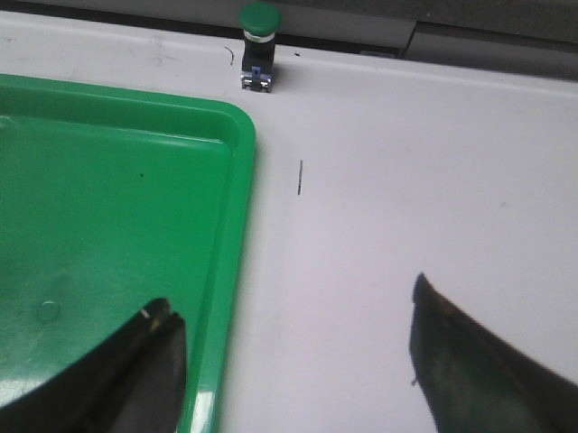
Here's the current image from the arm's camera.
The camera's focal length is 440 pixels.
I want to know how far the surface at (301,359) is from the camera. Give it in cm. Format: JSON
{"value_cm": 32.3}
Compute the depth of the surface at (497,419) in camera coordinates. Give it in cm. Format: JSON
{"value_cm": 7.1}
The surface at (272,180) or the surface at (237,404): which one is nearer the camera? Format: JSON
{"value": "surface at (237,404)"}
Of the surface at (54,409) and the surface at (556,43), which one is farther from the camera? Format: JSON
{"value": "surface at (556,43)"}
